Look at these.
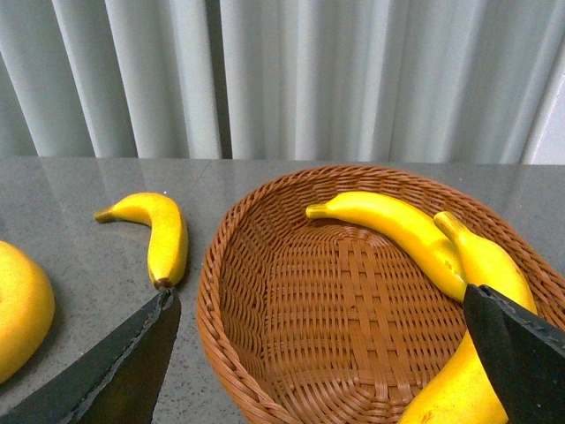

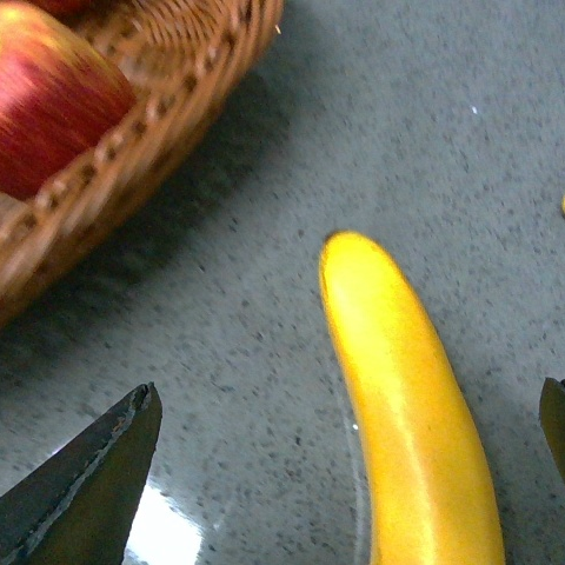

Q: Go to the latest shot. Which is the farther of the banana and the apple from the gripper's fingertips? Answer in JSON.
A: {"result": "apple"}
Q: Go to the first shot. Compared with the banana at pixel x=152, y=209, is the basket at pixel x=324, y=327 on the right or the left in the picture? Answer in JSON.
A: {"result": "right"}
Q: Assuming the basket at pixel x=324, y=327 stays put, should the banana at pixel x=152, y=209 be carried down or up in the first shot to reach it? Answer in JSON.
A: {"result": "down"}
